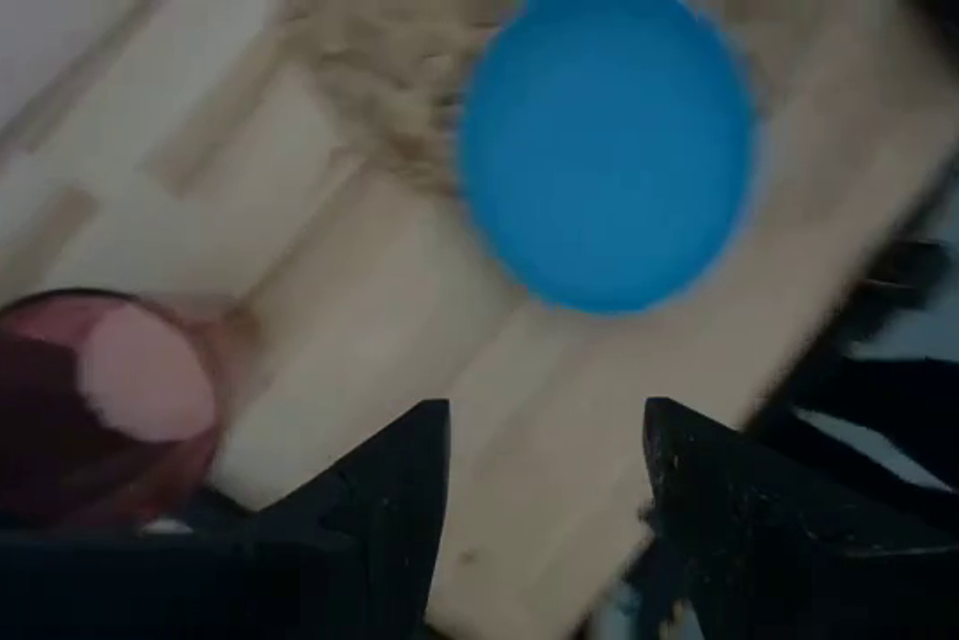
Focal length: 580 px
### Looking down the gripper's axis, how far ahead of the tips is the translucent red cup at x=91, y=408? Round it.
21 centimetres

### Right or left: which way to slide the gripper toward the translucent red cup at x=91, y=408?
left

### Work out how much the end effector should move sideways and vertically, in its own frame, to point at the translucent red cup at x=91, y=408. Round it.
left 26 centimetres, down 11 centimetres

